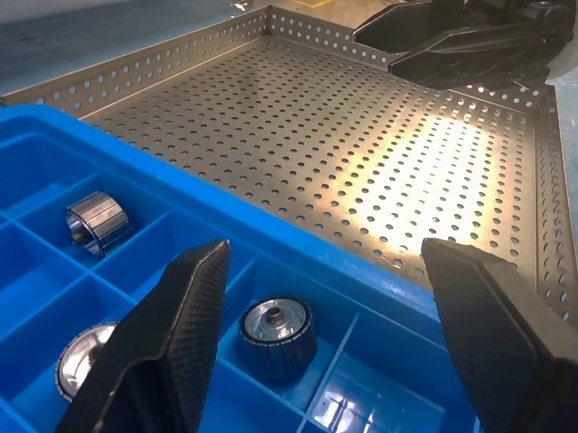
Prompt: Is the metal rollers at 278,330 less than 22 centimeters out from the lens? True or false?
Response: true

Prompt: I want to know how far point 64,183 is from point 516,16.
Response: around 28.8 centimeters

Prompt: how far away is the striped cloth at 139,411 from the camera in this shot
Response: I can't see the striped cloth here.

